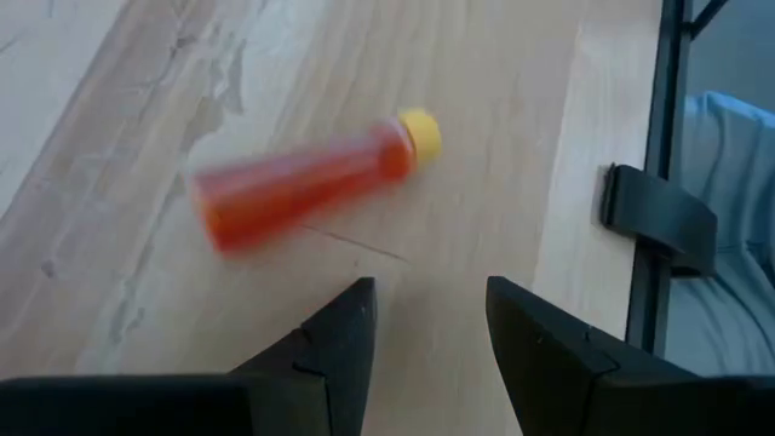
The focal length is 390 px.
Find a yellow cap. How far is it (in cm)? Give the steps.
Location: (423, 135)
Opposite edges: (413, 109), (433, 158)
Apparent span = √((433 - 413)² + (158 - 109)²) = 53 px
Physical span ≈ 1.6 cm
Distance from the camera = focal length · physical span / apparent span = 390 · 1.6 / 53 = 11.8 cm
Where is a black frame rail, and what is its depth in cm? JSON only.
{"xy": [660, 145], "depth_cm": 16.9}
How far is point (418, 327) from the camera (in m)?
0.12
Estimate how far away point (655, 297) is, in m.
0.15
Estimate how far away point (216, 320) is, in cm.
9.8
